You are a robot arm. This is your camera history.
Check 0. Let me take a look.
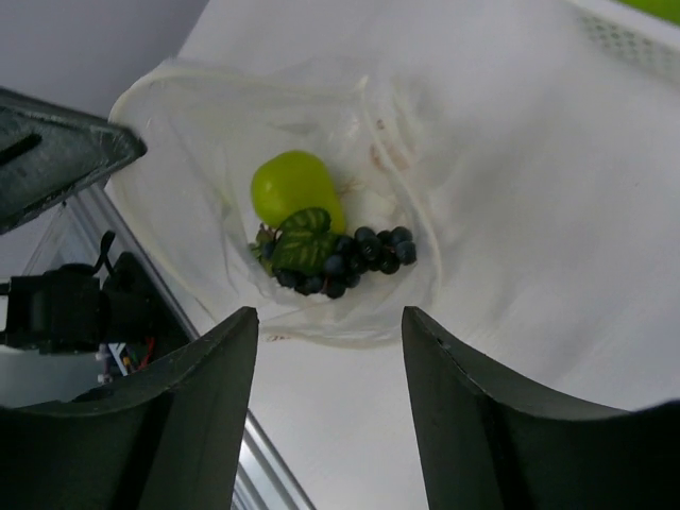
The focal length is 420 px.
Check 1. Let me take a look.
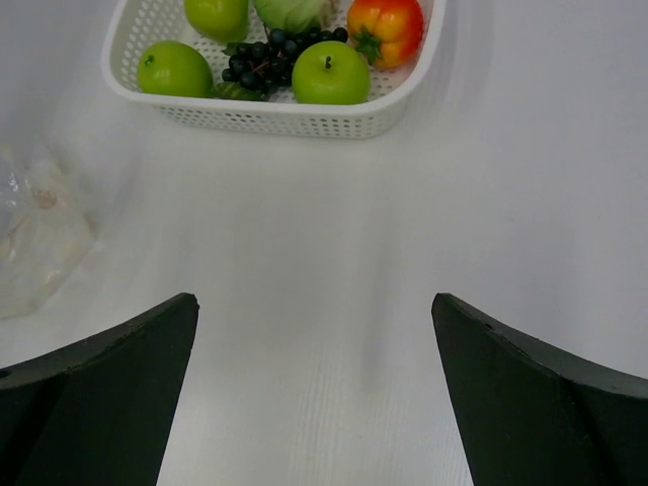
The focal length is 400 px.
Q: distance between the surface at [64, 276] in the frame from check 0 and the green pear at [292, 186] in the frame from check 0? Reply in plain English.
In the real scene, the surface at [64, 276] in the frame from check 0 and the green pear at [292, 186] in the frame from check 0 are separated by 25.3 cm, point to point.
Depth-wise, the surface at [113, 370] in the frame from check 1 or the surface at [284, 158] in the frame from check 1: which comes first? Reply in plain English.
The surface at [113, 370] in the frame from check 1 and the surface at [284, 158] in the frame from check 1 differ in depth, and the closer of them is the surface at [113, 370] in the frame from check 1.
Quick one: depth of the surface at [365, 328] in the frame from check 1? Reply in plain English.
The range from the camera to the surface at [365, 328] in the frame from check 1 is 37.9 cm.
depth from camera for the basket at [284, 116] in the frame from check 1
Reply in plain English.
The estimated depth of the basket at [284, 116] in the frame from check 1 from the camera is 39.5 cm.
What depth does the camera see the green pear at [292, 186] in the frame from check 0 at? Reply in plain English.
The camera is separated from the green pear at [292, 186] in the frame from check 0 by 35.1 cm.
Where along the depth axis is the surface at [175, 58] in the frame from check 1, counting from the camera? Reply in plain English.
The z-distance from the camera to the surface at [175, 58] in the frame from check 1 is 42.4 cm.
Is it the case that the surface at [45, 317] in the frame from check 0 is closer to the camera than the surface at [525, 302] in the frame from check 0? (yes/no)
no
